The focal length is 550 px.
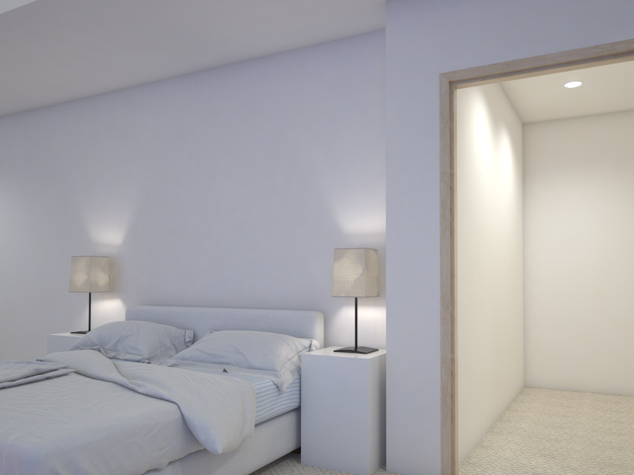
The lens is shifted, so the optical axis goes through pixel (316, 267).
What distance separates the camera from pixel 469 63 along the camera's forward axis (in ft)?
8.92

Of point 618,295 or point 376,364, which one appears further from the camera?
point 618,295

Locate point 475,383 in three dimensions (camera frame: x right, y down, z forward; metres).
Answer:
(0.97, 0.71, 3.34)

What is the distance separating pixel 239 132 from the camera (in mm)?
3749

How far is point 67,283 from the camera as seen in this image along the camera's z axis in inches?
179

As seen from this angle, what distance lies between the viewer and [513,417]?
4019mm

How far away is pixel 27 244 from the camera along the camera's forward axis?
4812 mm

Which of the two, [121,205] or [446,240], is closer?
[446,240]

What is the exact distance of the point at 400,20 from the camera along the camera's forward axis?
9.50ft

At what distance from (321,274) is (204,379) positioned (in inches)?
44.6

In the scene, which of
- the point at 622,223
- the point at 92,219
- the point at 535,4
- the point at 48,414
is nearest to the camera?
the point at 48,414

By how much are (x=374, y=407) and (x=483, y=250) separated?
135 cm

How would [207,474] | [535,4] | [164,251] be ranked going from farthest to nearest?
[164,251] → [535,4] → [207,474]

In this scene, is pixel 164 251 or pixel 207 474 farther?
pixel 164 251

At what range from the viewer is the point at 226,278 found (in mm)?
3773

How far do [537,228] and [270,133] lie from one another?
2874 mm

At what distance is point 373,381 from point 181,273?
5.83 ft

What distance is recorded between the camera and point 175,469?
2192 millimetres

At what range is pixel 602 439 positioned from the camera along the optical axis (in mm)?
3458

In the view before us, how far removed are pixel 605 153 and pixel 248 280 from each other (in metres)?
3.46

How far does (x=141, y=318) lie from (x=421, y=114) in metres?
2.39

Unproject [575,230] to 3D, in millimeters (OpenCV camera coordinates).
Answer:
(2360, -334, 5005)

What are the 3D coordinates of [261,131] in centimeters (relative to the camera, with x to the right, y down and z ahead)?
(-37, -91, 366)
